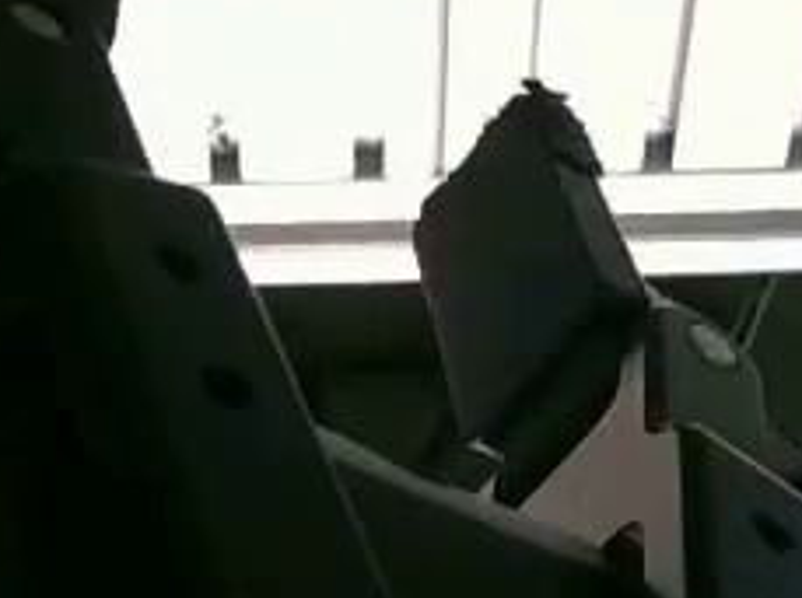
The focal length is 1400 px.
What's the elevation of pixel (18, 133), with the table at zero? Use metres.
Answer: It's 0.241 m up.
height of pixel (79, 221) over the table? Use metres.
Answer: Its height is 0.253 m.
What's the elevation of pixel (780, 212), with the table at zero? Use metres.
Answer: It's 0.000 m up.
